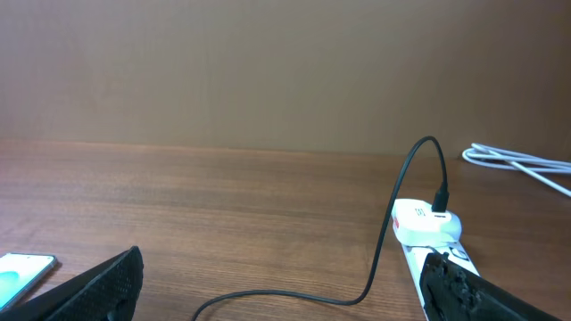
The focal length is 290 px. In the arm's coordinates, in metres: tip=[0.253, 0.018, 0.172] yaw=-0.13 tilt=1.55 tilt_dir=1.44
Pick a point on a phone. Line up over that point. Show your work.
Phone: pixel (24, 267)
Going straight down, the gripper lands: below the image
Error right in the image: about -0.292 m
Error up in the image: about 0.167 m
Image right, in the arm's axes = (cos(yaw), sin(yaw)) = (cos(-0.13), sin(-0.13)) = (0.992, -0.130)
Image up, in the arm's axes = (-sin(yaw), cos(yaw)) = (0.130, 0.992)
Move = error right * image right + error up * image up = -0.292 * (0.992, -0.130) + 0.167 * (0.130, 0.992) = (-0.268, 0.204) m
Goal = tip + move = (0.253, 0.018) + (-0.268, 0.204) = (-0.015, 0.222) m
Length of the move = sqrt((-0.268)^2 + 0.204^2) = 0.337 m
Lined up before the move (within 0.02 m)? 0.337 >= 0.02, so no
